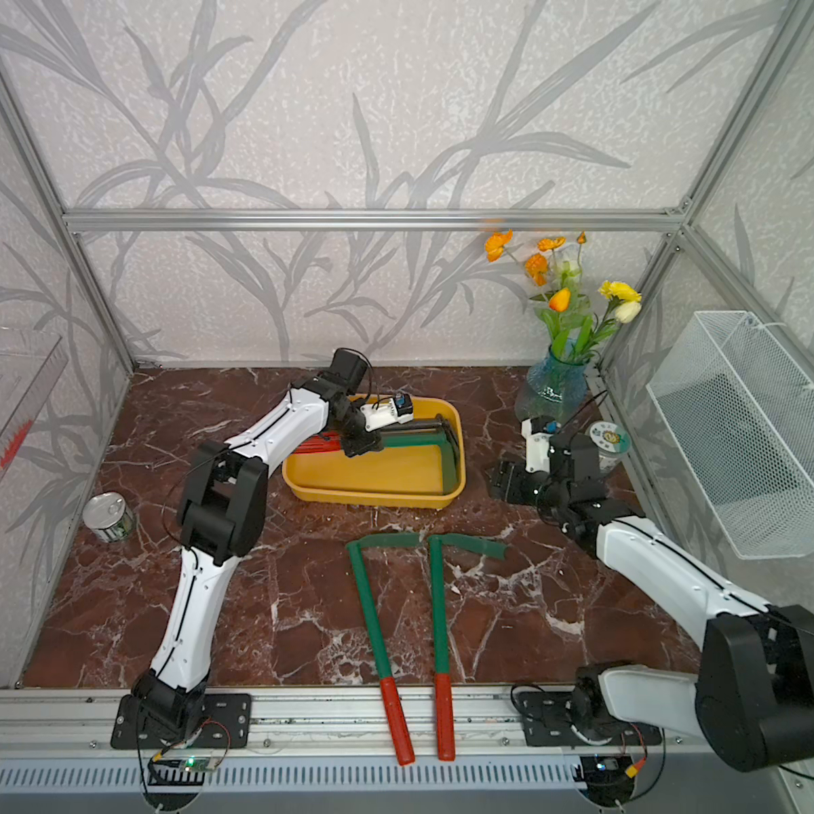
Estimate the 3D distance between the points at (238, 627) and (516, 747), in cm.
46.7
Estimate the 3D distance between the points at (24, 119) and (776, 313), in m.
1.256
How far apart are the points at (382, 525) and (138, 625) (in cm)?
46.2
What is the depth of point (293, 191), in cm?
94.3
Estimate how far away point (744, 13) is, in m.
0.737
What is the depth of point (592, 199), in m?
0.957
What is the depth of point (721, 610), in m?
0.456
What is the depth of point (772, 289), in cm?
80.1
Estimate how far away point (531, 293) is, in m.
1.118
